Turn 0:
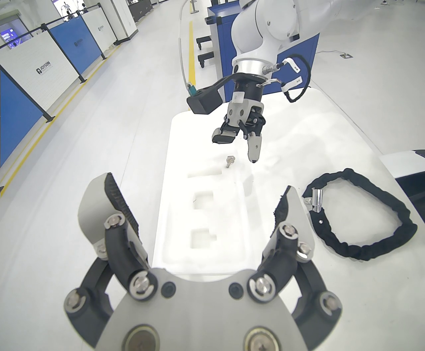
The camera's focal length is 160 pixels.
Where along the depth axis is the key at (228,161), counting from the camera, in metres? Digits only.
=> 0.43
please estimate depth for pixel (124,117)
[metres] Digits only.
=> 2.04
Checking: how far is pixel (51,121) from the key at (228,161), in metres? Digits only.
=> 3.72
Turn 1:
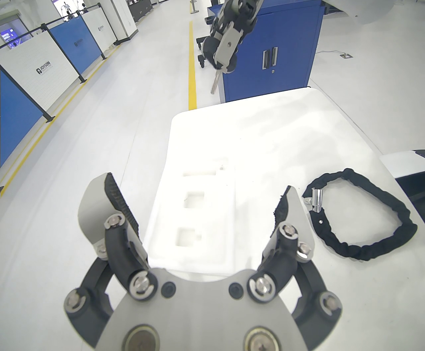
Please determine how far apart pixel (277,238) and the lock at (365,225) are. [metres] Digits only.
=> 0.38
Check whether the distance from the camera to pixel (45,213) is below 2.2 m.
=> Yes.
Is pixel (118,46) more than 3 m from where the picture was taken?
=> Yes.
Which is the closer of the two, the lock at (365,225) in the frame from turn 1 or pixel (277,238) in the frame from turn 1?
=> pixel (277,238) in the frame from turn 1
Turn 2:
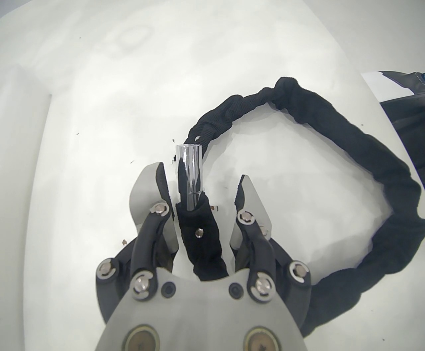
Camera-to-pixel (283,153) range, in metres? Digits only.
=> 0.15
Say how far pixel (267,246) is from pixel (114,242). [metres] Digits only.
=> 0.13
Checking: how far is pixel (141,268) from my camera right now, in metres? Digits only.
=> 0.06
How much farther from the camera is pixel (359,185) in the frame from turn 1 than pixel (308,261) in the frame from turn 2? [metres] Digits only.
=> 0.23
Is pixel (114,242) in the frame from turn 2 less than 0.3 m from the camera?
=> Yes.
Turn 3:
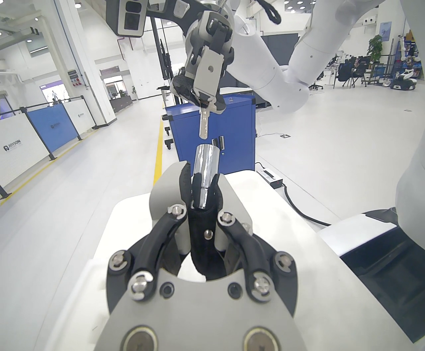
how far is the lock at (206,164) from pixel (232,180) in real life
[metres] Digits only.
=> 0.54
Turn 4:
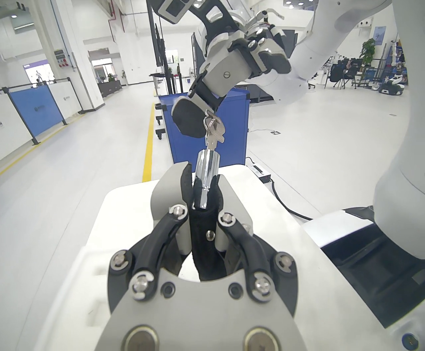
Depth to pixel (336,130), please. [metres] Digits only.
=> 2.54
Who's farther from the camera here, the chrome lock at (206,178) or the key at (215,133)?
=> key
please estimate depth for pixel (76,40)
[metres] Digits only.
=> 4.22
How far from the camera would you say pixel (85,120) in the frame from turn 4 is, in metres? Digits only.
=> 4.53
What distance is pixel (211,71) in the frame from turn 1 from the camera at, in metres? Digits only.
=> 2.27
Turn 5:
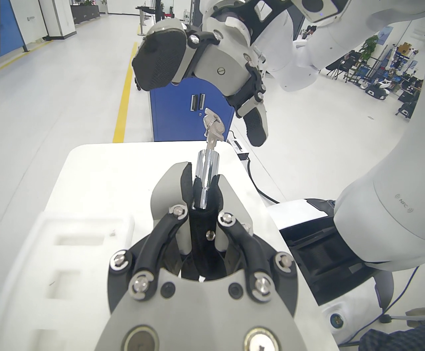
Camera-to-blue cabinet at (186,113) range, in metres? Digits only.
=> 1.13
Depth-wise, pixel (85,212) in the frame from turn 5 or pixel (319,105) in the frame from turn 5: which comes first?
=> pixel (85,212) in the frame from turn 5
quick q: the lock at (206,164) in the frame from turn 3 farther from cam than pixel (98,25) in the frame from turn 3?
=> No.
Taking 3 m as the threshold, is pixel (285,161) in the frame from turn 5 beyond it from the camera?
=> No.
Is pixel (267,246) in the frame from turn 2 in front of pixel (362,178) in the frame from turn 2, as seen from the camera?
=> Yes.
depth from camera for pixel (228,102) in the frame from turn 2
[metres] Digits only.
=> 0.15
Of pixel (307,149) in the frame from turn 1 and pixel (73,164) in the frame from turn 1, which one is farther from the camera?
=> pixel (73,164) in the frame from turn 1
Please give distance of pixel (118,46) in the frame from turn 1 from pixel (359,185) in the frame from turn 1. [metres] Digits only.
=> 6.92
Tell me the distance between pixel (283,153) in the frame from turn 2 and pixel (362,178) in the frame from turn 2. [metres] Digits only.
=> 0.07
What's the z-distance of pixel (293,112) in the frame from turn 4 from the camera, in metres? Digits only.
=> 3.44
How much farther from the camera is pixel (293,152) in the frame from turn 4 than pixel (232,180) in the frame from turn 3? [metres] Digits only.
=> 1.45
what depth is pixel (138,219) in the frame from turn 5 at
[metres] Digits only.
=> 0.40
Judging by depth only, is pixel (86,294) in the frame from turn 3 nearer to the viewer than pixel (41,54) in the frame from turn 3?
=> Yes.
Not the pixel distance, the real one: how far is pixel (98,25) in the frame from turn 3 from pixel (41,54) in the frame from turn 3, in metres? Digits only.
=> 2.25
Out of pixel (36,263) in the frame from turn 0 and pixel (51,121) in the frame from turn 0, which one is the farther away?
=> pixel (51,121) in the frame from turn 0
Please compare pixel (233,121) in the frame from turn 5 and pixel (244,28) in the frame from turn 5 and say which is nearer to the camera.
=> pixel (244,28) in the frame from turn 5
